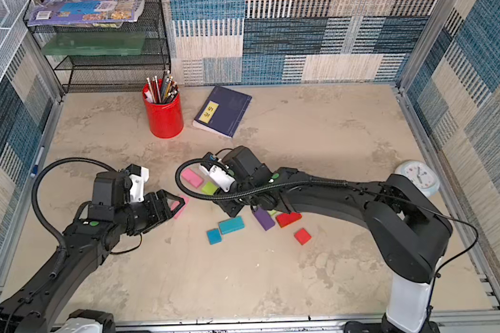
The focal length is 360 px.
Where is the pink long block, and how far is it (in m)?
(191, 176), 0.998 m
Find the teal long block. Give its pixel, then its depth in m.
(231, 225), 0.916 m
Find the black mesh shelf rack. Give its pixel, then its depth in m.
(88, 35), 1.065 m
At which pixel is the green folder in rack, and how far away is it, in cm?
(60, 44), 101.7 cm
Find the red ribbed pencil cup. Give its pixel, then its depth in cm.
(165, 119), 108.1 cm
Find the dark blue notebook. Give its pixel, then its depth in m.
(222, 110), 1.161 m
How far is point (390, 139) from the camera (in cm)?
110.5
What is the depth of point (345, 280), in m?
0.84
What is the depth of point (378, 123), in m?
1.15
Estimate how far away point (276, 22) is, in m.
1.09
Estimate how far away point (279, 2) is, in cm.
103.4
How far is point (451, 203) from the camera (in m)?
1.01
